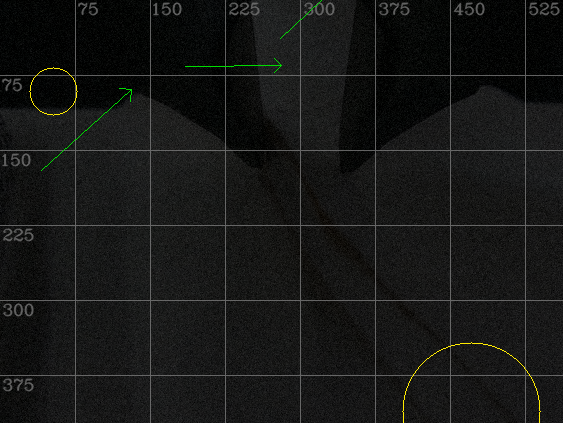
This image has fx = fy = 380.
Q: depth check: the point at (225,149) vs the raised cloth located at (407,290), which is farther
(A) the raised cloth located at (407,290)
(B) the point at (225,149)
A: B
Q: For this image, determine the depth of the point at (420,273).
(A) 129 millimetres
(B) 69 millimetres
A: A
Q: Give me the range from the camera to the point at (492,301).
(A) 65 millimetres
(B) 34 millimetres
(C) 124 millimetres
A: C
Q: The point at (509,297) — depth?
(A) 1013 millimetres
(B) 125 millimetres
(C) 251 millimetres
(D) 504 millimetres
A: B
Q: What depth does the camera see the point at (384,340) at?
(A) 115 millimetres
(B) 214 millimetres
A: A
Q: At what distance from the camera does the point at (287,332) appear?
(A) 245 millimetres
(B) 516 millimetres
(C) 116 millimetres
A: C
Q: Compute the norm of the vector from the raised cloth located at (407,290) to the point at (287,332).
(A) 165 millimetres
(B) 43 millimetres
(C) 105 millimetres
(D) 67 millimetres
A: B
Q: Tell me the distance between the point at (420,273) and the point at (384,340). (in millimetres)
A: 28 millimetres
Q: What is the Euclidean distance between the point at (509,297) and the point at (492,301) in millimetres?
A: 7 millimetres
